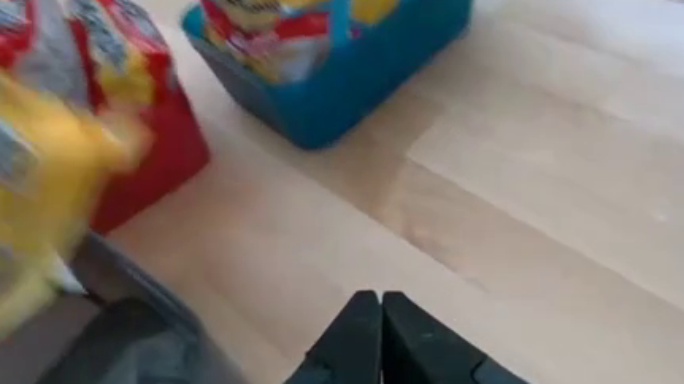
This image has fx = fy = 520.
Q1. How far are the point at x=119, y=376 and the point at x=424, y=34 from each other?
A: 0.555 m
B: 0.283 m
A1. B

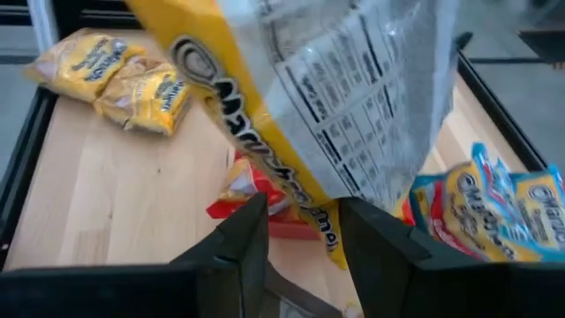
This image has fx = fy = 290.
Q2. How far are the point at x=550, y=51 and the point at x=469, y=97 from each other?
A: 4.013 m
B: 1.580 m
C: 2.518 m
D: 6.395 m
A2. C

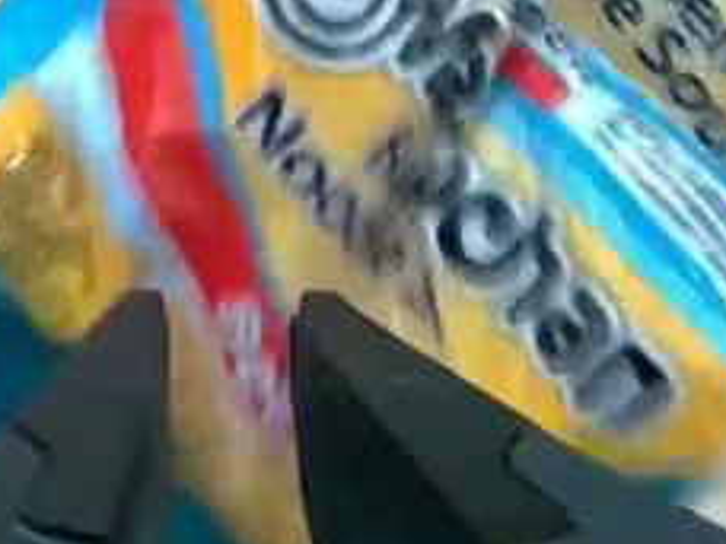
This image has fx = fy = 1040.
Q3. How far are the point at x=647, y=154 and the point at x=128, y=90 from each other?
A: 0.134 m
B: 0.021 m
C: 0.072 m
D: 0.039 m
A3. C

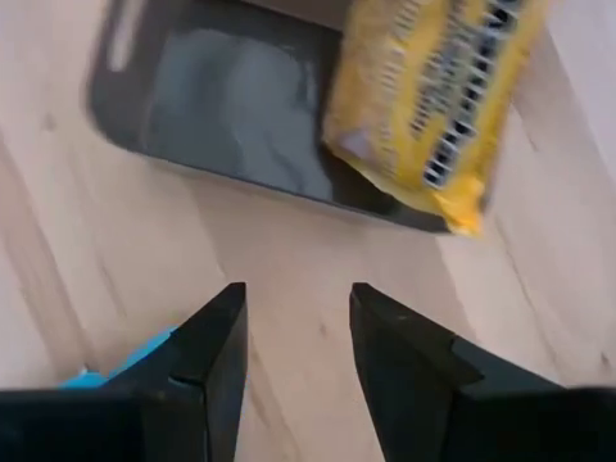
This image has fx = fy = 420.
Q4. How far are the point at x=433, y=46 and the point at x=130, y=139 from each other?
A: 0.182 m
B: 0.341 m
C: 0.097 m
A4. A

